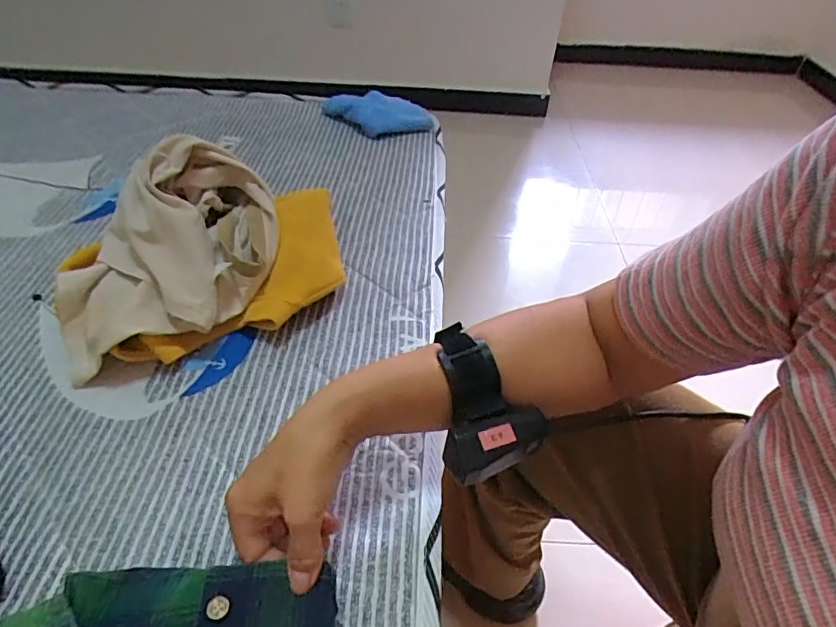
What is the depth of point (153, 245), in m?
0.392
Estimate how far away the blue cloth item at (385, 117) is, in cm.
83.2
